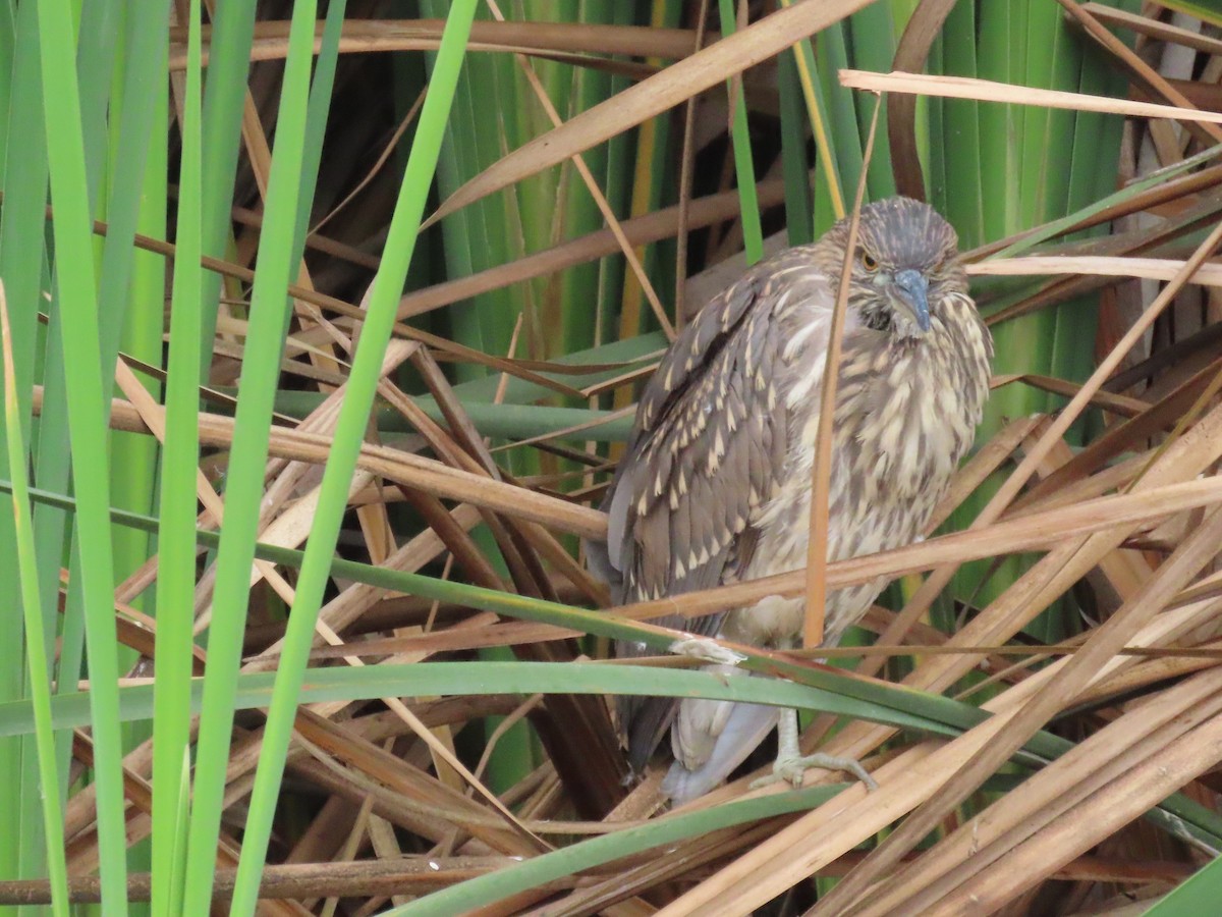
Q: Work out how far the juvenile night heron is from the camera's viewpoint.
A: Approximately 1.46 m
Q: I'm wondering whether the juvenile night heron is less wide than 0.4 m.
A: Yes
